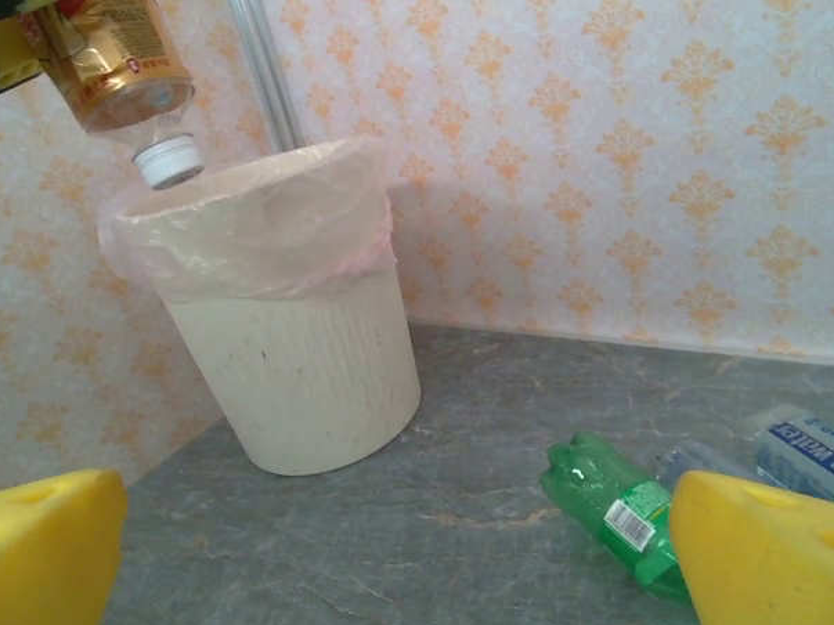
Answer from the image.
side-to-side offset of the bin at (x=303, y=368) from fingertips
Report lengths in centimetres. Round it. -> left by 9
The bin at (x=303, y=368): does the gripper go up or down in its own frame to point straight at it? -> down
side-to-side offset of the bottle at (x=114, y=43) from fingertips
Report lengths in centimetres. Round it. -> left by 13
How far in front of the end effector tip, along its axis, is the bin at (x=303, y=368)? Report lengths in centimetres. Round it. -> 35
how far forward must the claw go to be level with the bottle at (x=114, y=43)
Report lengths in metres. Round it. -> 0.21
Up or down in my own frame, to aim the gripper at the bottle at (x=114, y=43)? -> up
